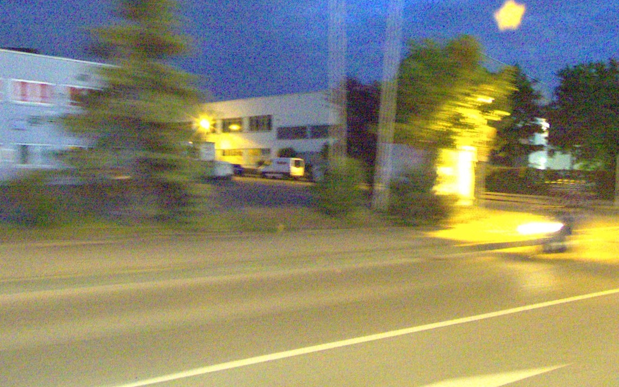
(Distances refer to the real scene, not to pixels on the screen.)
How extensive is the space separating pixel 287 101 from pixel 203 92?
51.8 meters

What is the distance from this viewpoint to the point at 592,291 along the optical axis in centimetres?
752

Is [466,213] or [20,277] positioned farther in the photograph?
[466,213]

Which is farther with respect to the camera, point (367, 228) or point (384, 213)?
point (384, 213)

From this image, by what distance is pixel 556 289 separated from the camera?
25.2ft

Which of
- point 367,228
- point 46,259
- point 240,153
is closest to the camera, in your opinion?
point 46,259

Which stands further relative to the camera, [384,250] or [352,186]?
[352,186]

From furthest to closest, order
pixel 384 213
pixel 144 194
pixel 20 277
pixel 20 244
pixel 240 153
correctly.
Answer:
pixel 240 153, pixel 384 213, pixel 144 194, pixel 20 244, pixel 20 277

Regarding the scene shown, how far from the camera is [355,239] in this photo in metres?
11.4

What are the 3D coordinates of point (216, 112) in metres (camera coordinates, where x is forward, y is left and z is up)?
(10.42, 2.01, 1.66)

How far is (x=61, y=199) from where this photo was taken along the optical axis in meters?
8.98

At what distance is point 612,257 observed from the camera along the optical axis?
11.4m

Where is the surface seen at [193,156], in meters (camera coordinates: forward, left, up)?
(10.36, 2.50, 0.77)

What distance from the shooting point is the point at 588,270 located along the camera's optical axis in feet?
31.2

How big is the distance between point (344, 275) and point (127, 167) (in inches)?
194

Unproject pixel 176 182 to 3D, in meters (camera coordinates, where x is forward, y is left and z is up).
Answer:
(9.79, 2.69, 0.21)

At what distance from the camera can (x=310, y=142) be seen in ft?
195

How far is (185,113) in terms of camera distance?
9432mm

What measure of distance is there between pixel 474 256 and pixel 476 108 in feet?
19.8

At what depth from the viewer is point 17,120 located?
24.0 m

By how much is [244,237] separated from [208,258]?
235cm

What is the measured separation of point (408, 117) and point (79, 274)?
40.8 ft

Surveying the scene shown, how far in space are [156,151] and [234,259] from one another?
3.34m
